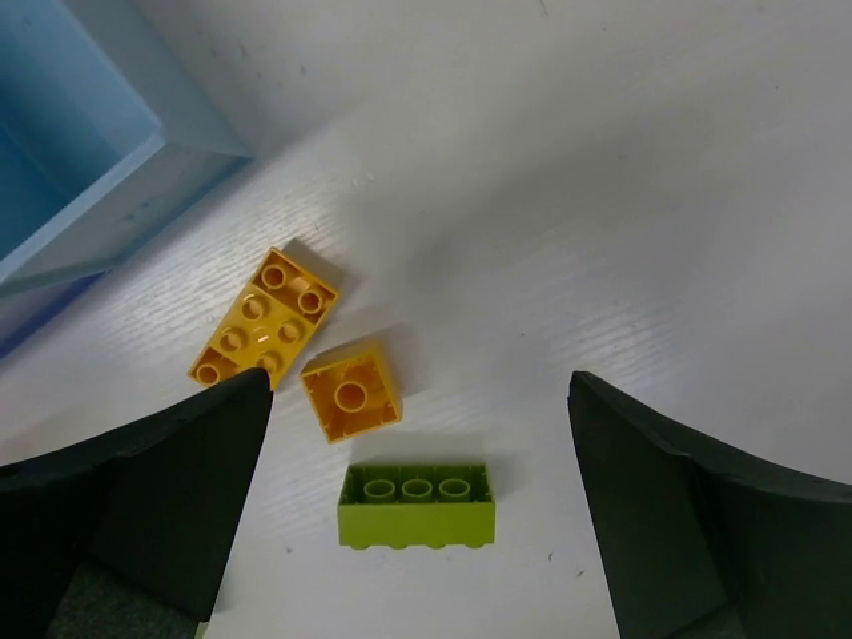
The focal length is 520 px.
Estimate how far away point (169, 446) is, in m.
0.096
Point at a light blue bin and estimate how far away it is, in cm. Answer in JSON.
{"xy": [113, 143], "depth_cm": 19.9}
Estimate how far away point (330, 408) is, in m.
0.214
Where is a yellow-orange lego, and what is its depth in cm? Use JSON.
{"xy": [285, 302], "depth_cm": 20.1}
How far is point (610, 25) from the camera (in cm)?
19.6
